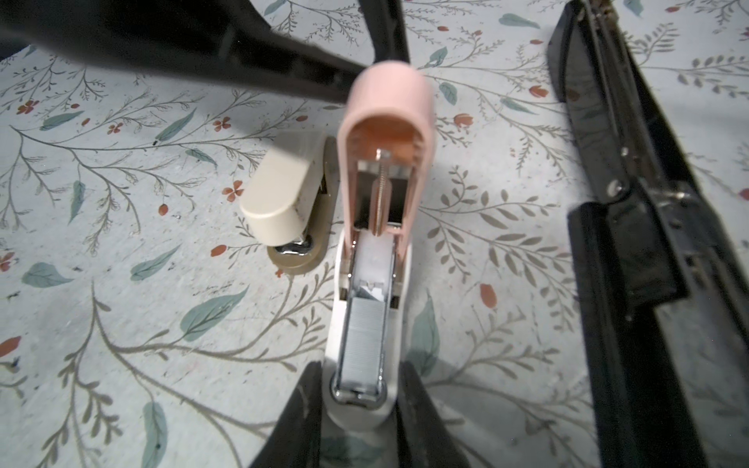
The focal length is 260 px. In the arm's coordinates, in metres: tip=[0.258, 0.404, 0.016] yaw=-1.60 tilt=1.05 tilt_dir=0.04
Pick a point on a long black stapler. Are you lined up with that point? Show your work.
Long black stapler: at (632, 226)
Spot straight below the gripper: (357, 377)
Error right in the picture: about 0.101 m
Error up in the picture: about 0.042 m
Picture right, in the arm's axes = (cos(yaw), sin(yaw)) = (cos(-1.60), sin(-1.60)) = (-0.029, -1.000)
Picture up, in the arm's axes = (-sin(yaw), cos(yaw)) = (1.000, -0.029)
Move = error right * picture right + error up * picture up = 0.101 * (-0.029, -1.000) + 0.042 * (1.000, -0.029) = (0.039, -0.102) m
New position = tip + move = (0.258, 0.404) + (0.039, -0.102) = (0.297, 0.302) m
Distance to move = sqrt(0.039^2 + (-0.102)^2) = 0.109 m
Lined up (within 0.02 m)? 0.109 >= 0.02, so no
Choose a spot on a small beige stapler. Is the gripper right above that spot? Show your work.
Small beige stapler: at (280, 198)
Spot straight below the gripper: (357, 377)
Error right in the picture: about -0.025 m
Error up in the picture: about 0.052 m
Picture right, in the arm's axes = (cos(yaw), sin(yaw)) = (cos(-1.60), sin(-1.60)) = (-0.029, -1.000)
Picture up, in the arm's axes = (-sin(yaw), cos(yaw)) = (1.000, -0.029)
Move = error right * picture right + error up * picture up = -0.025 * (-0.029, -1.000) + 0.052 * (1.000, -0.029) = (0.053, 0.023) m
New position = tip + move = (0.258, 0.404) + (0.053, 0.023) = (0.311, 0.427) m
Distance to move = sqrt(0.053^2 + 0.023^2) = 0.058 m
Lined up (within 0.02 m)? 0.058 >= 0.02, so no
